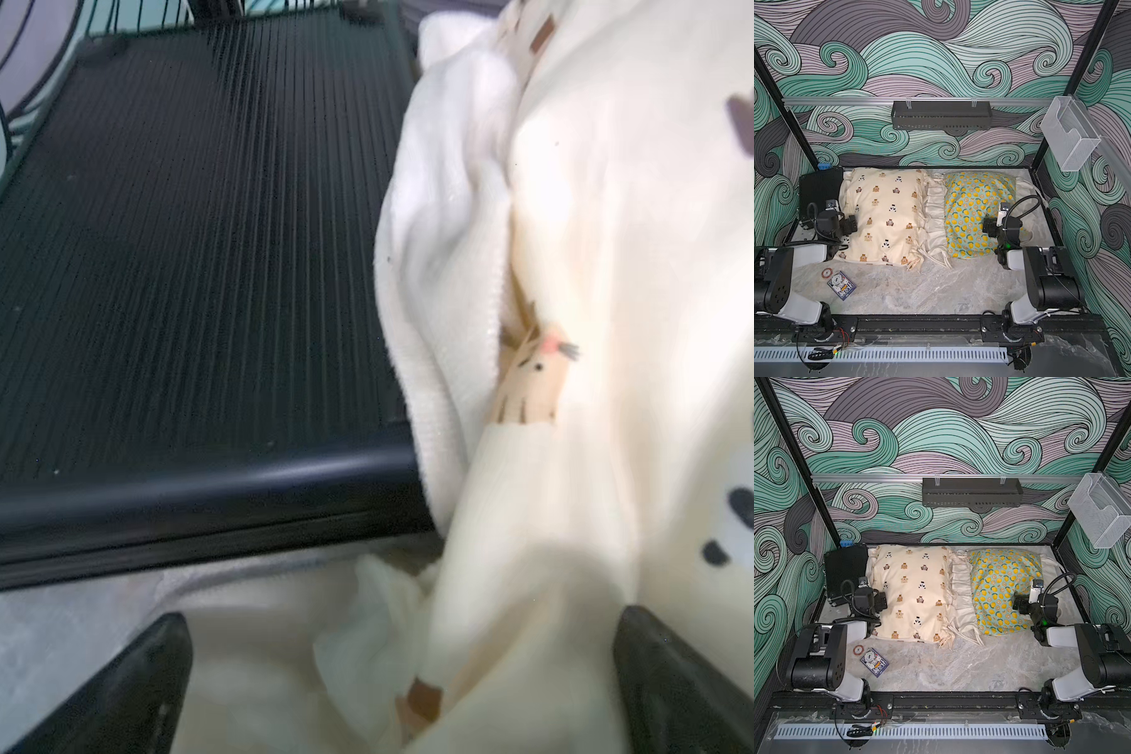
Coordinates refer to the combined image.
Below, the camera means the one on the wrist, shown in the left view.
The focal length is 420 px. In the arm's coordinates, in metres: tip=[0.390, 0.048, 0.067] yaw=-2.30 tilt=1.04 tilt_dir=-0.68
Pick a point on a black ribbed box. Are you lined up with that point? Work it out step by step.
Black ribbed box: pixel (163, 261)
Spot straight below the gripper: (403, 617)
Error right in the picture ≈ -0.089 m
Error up in the picture ≈ 0.112 m
Picture right, in the arm's axes = (cos(yaw), sin(yaw)) = (cos(-2.30), sin(-2.30)) = (-0.666, -0.746)
Picture up, in the arm's axes = (-sin(yaw), cos(yaw)) = (0.746, -0.666)
Move = error right × picture right + error up × picture up = -0.089 × (-0.666, -0.746) + 0.112 × (0.746, -0.666) = (0.143, -0.008) m
New position = tip + move = (0.390, 0.048) + (0.143, -0.008) = (0.533, 0.040) m
Distance to move = √(0.143² + (-0.008)²) = 0.143 m
Lined up (within 0.02 m)? 0.143 ≥ 0.02, so no
